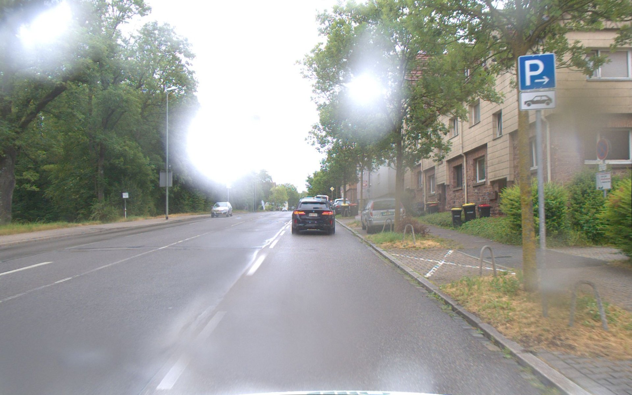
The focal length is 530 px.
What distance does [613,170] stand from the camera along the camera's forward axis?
1818 cm

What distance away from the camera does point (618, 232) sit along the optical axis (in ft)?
35.4

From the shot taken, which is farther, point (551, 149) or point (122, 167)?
point (122, 167)

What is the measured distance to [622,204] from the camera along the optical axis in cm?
999

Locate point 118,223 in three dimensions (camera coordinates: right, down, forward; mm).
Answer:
(-13610, 1849, 35641)

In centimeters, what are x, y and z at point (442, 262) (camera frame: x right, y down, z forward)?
(284, 151, 1241)

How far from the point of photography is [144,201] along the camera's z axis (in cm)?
4774

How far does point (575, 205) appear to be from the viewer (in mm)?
16288

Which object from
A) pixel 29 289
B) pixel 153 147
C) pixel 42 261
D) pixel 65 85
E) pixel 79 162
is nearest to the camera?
pixel 29 289

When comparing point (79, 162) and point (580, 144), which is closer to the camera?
point (580, 144)

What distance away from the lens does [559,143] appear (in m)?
18.2

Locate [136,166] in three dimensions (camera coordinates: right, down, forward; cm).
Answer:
(-1577, -229, 4545)

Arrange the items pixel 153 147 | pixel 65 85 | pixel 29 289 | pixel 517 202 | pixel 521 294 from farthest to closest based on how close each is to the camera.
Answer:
pixel 153 147
pixel 65 85
pixel 517 202
pixel 29 289
pixel 521 294

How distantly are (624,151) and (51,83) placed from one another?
85.3 feet

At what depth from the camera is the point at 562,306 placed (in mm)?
6696

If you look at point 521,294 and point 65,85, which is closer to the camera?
point 521,294

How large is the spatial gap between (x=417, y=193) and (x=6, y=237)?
27.3 metres

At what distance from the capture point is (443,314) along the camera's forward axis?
7103mm

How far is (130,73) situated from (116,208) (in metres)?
10.9

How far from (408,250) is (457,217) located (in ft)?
30.4

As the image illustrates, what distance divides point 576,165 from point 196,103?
39.6m

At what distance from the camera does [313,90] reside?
1869 cm

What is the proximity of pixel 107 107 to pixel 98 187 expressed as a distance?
25.1ft
